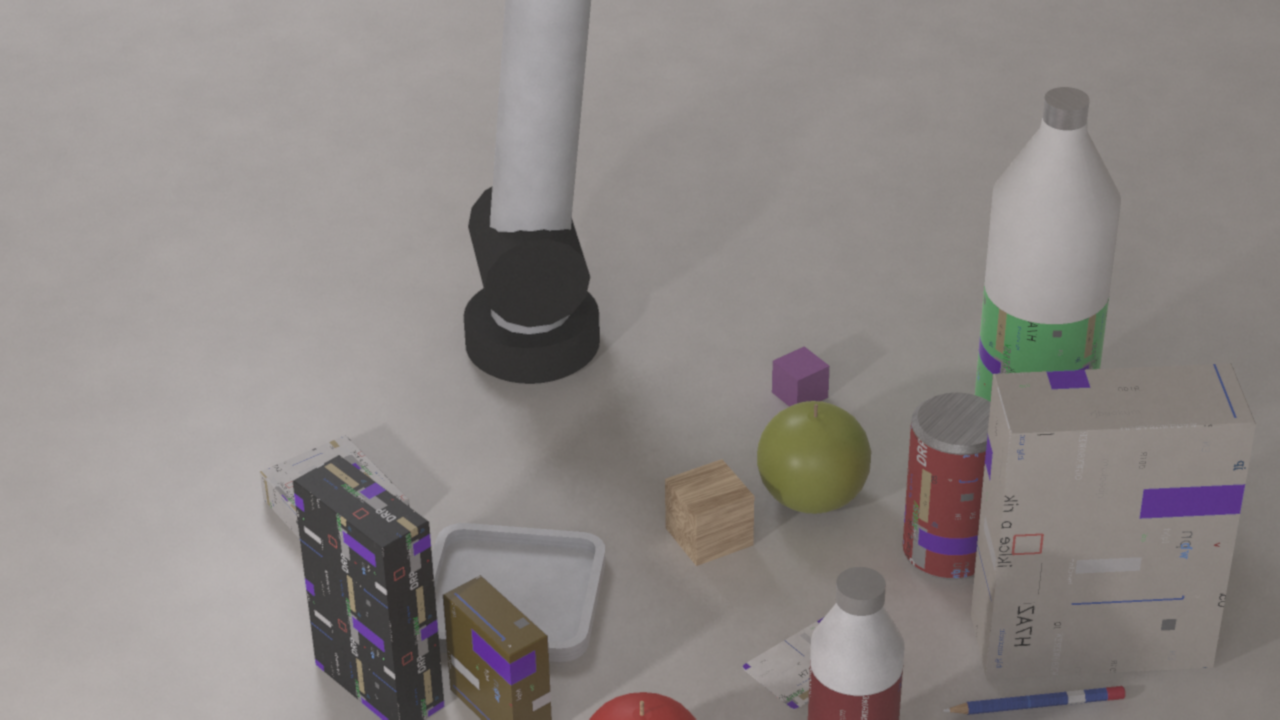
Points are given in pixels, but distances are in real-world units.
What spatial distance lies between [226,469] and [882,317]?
21.10 inches

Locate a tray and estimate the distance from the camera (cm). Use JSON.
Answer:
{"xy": [527, 577], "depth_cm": 176.2}

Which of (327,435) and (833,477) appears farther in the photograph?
(327,435)

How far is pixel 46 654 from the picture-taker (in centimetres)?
171.0

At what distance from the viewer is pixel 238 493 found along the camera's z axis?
1843mm

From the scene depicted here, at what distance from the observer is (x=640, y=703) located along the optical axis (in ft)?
5.07

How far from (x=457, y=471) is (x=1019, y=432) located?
0.48 meters

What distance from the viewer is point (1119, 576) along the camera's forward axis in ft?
5.35

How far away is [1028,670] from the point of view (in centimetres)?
167.7

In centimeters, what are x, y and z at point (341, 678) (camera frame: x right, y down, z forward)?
(-20.0, 21.4, 167.6)

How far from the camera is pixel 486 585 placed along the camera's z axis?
163.0cm

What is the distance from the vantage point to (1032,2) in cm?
241.1

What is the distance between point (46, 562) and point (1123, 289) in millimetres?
878

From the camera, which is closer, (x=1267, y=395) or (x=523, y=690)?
(x=523, y=690)

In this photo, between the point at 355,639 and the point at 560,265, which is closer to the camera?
the point at 355,639

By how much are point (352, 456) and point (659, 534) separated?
0.766 feet

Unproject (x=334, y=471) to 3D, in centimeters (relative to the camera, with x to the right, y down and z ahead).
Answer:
(-19.6, 7.2, 160.5)

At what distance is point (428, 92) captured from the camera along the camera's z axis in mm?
2292
